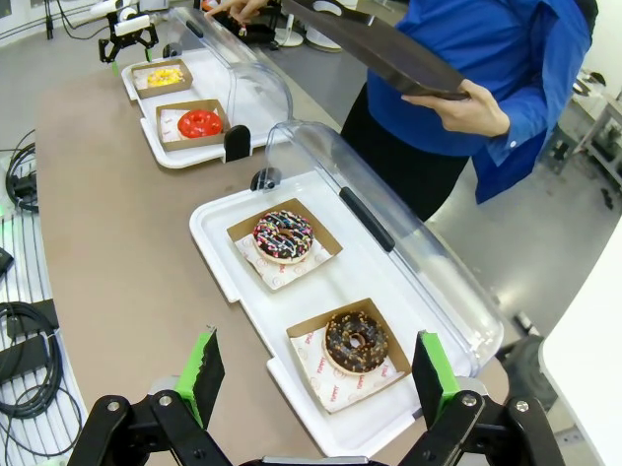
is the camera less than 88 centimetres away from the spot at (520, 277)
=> no
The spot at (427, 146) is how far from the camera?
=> about 71.5 centimetres
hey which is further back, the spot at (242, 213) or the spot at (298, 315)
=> the spot at (242, 213)
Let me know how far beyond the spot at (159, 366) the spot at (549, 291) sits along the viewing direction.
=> about 150.7 centimetres
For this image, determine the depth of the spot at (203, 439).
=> about 7.6 centimetres
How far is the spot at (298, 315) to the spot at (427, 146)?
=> about 45.1 centimetres
